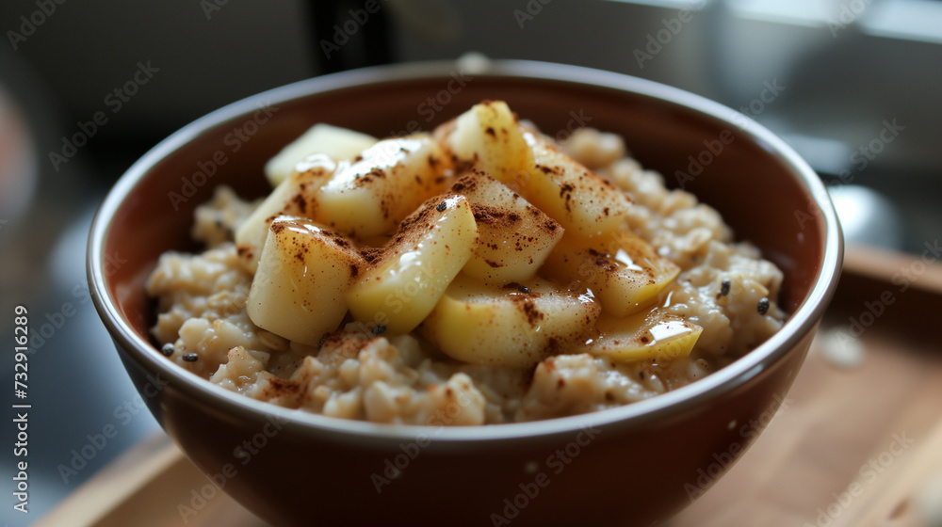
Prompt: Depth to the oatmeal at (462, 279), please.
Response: 24.5cm

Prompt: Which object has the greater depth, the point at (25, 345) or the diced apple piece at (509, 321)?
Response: the point at (25, 345)

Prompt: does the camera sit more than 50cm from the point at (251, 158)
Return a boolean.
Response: false

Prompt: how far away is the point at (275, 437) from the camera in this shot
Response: 20.8cm

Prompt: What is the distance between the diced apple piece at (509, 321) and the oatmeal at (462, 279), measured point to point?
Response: 1.7cm

